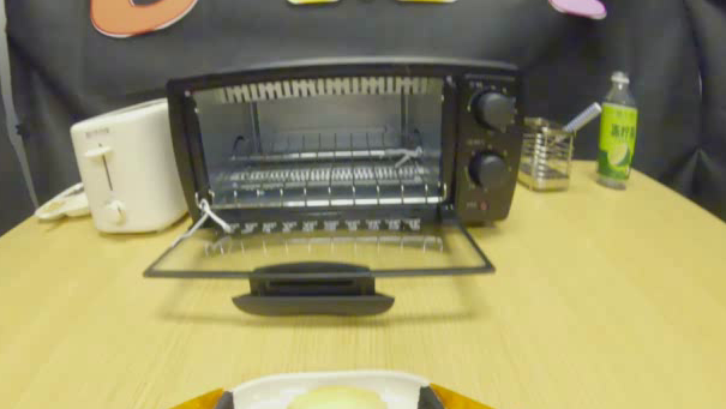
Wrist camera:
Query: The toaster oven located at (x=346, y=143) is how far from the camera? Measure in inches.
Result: Depth: 21.5 in.
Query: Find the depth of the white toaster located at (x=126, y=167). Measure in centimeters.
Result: Depth: 37.6 cm.
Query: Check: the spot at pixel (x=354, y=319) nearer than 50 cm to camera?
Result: yes
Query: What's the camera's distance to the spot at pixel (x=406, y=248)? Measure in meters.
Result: Around 0.364 m.
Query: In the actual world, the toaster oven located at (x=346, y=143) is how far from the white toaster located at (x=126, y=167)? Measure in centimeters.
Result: 29.3 cm
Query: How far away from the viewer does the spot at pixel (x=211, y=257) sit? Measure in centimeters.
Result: Approximately 35.8 cm.
